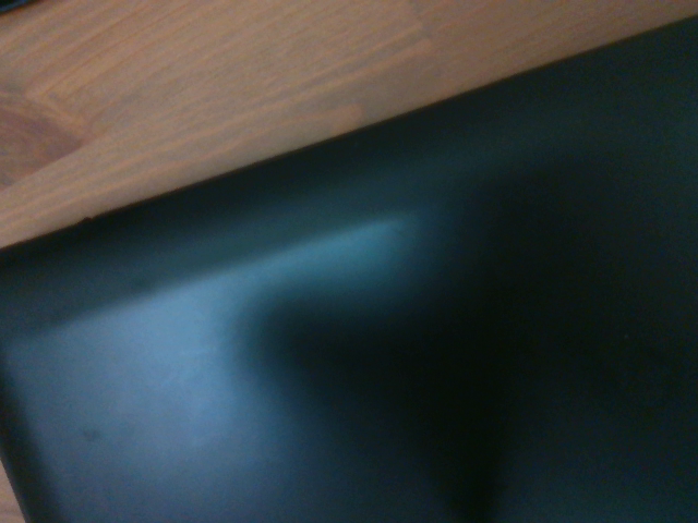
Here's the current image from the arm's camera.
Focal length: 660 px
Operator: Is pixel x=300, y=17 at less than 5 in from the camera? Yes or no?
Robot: No.
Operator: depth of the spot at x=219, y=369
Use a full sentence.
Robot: In this image, the depth of the spot at x=219, y=369 is roughly 6.6 in.
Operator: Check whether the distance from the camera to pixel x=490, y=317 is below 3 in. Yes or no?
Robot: No.
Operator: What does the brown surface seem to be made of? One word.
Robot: Wood
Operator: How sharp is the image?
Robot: Blurry and grainy
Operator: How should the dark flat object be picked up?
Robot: Grip it by an edge
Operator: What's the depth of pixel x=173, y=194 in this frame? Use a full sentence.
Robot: Pixel x=173, y=194 is at a depth of 7.1 in.
